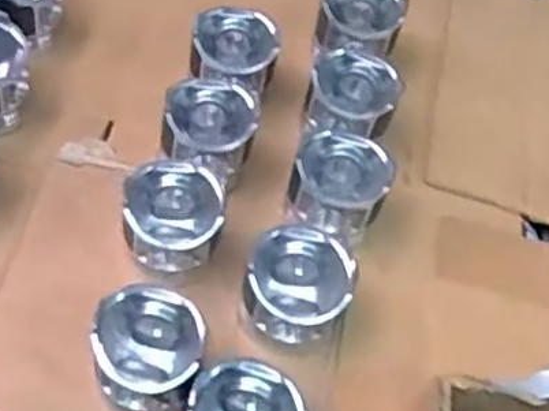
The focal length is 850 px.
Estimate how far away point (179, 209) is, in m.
0.677
